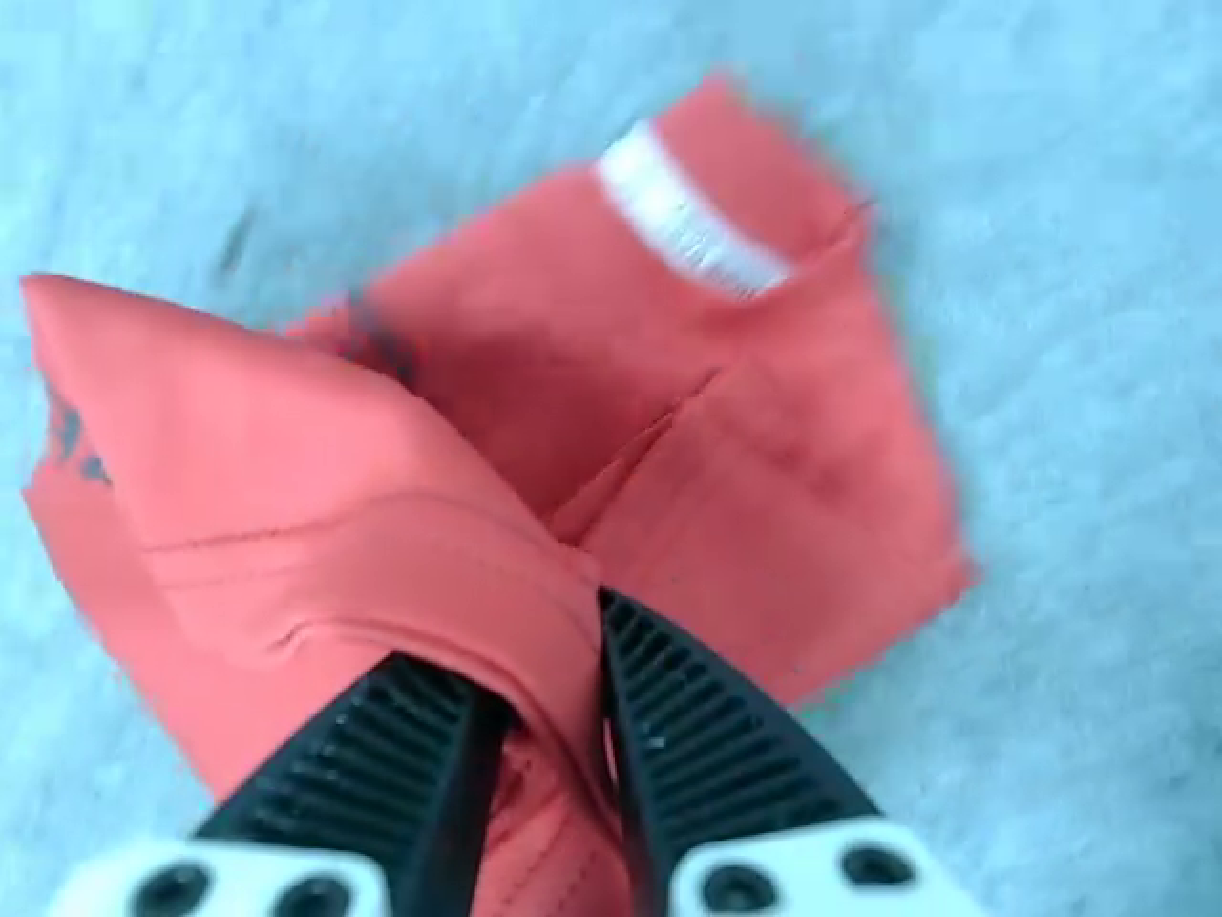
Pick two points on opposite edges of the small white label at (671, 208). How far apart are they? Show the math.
Physical size ~ 5.0 cm
Edge pixels: (611, 146), (754, 293)
Apparent size = sqrt((754 - 611)**2 + (293 - 146)**2) = 205 px
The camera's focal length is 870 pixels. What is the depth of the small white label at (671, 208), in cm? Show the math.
Depth = focal length * physical size / apparent size = 870 * 5.0 / 205 = 21.2 cm
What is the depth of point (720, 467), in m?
0.20
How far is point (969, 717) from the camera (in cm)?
21.6
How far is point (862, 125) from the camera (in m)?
0.22
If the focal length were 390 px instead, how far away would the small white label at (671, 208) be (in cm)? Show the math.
Depth = focal length * physical size / apparent size = 390 * 5.0 / 205 = 9.5 cm
